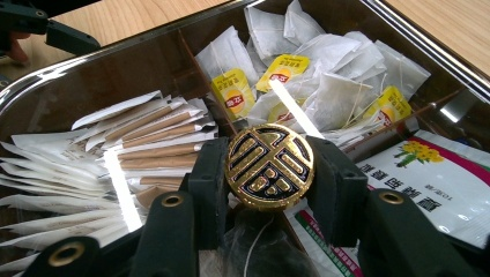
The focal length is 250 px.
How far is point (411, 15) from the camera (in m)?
0.247
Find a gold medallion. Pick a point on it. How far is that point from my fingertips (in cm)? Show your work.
Where the fingertips would meet: pixel (264, 153), depth ≈ 11.2 cm
Gold medallion: pixel (268, 166), depth ≈ 8.4 cm
Forward = object depth - fingertip depth = 8.4 - 11.2 = -2.8 cm
Right of the fingertips ≈ -0.1 cm
Down from the fingertips ≈ 0.3 cm
Distance = √(forward² + right² + down²) = √((-2.8)² + (-0.1)² + 0.3²) = 2.8 cm
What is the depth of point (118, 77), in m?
0.170
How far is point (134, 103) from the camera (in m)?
0.146
